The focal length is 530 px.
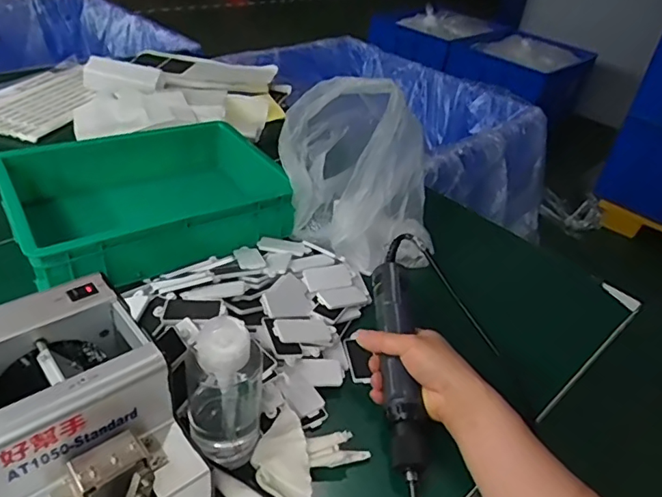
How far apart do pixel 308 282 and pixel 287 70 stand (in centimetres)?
95.7

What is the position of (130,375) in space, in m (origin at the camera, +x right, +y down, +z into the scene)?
(-0.138, 0.088, 0.365)

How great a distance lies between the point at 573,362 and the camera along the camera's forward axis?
2.816 feet

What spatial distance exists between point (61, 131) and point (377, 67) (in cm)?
89.7

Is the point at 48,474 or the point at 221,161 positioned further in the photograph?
the point at 221,161

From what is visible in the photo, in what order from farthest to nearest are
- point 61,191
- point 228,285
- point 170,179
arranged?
1. point 170,179
2. point 61,191
3. point 228,285

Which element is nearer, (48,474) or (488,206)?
(48,474)

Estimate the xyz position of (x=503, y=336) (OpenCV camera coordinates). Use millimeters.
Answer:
(312, 158, 947)

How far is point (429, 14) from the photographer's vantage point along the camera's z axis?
2654 mm

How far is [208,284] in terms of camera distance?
0.587 meters

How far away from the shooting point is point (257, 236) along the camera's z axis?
703mm

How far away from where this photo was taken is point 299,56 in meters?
1.447

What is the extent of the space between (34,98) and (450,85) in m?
0.964

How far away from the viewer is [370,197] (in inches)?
26.57

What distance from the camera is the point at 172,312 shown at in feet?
1.773

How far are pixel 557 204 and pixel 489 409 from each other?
1.967 m

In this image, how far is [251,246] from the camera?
69.9 cm

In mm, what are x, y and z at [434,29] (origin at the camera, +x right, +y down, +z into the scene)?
(496, -1051, 2519)

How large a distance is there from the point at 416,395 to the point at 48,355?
31.4 cm

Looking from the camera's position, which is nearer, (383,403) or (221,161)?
(383,403)

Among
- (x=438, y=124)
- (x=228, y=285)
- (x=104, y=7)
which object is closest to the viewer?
(x=228, y=285)

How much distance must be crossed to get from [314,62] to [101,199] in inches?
34.36

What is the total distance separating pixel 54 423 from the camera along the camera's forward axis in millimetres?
337
